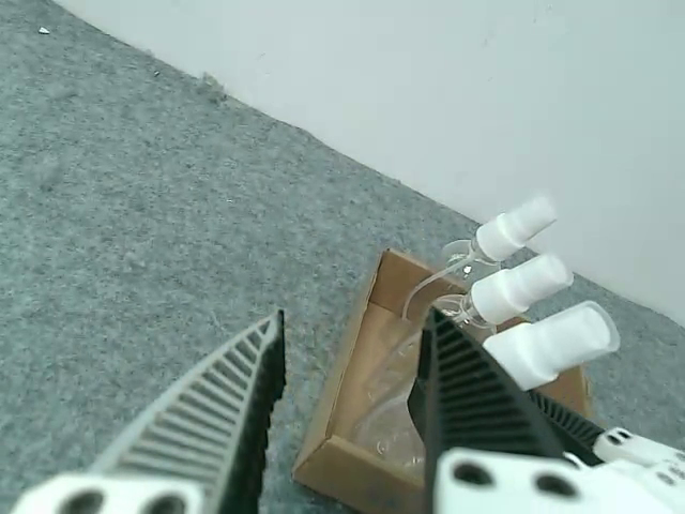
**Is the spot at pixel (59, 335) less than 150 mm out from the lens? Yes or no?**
No

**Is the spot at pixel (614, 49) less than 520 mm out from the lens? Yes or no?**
Yes

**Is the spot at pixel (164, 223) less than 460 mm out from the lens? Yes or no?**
Yes

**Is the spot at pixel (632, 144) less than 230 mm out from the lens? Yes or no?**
No

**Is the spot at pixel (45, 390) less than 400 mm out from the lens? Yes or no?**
Yes

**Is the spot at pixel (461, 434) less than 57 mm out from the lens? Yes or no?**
No

